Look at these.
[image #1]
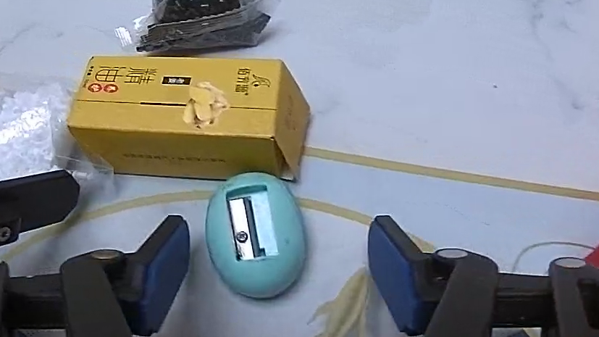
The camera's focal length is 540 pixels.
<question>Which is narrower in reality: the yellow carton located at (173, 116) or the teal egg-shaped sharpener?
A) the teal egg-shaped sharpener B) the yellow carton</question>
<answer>A</answer>
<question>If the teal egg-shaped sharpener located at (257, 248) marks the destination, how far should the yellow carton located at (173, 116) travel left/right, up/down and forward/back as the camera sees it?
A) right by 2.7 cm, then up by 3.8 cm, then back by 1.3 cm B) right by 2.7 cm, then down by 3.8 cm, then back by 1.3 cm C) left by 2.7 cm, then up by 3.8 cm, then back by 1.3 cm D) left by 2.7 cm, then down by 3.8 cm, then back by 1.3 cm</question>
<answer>B</answer>
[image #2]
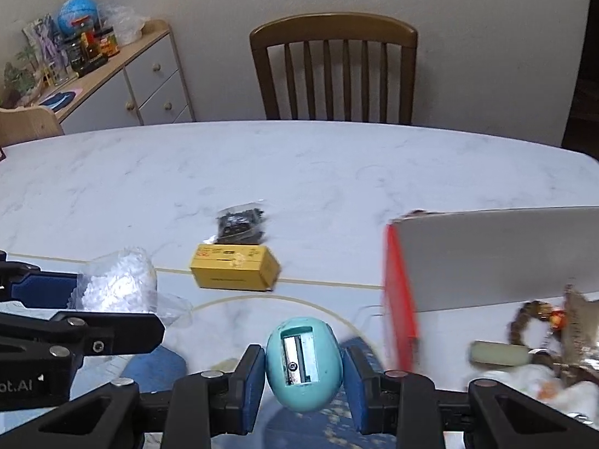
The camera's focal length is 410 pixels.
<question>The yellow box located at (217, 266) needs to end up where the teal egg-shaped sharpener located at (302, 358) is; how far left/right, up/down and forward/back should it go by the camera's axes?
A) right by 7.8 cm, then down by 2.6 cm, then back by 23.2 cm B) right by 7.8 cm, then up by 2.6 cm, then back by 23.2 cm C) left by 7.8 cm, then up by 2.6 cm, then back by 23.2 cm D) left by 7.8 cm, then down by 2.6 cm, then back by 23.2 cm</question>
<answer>A</answer>
